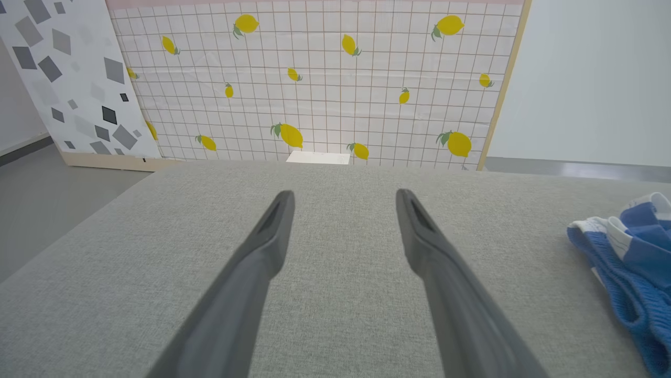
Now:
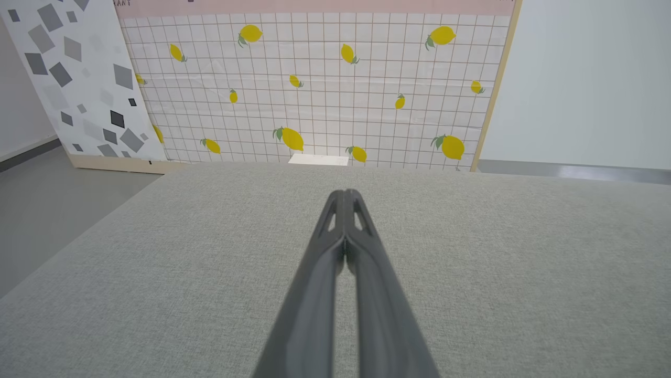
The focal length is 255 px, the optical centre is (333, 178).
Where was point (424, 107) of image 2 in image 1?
[430, 102]
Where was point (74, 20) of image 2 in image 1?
[62, 11]
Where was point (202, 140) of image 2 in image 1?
[197, 137]
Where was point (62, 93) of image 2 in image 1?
[52, 88]
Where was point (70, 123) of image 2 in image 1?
[61, 119]
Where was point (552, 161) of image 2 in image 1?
[561, 159]
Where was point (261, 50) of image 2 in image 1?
[258, 41]
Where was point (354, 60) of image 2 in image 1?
[356, 51]
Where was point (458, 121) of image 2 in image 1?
[466, 116]
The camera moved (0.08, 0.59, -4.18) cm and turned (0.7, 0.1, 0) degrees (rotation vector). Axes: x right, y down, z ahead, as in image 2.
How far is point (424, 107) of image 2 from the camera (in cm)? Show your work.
Match in image 1: (430, 102)
Lens distortion: small
Corrected for the turn = (430, 102) rotated by (-0.7, -0.1, 0) degrees = (429, 105)
Parallax in x = 429 - 424 = 5 px, too small to triangulate
Depth by eye ≈ 86.7 cm
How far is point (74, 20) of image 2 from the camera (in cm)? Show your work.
Match in image 1: (62, 11)
Lens distortion: too large to triangulate
Depth by eye ≈ 85.9 cm
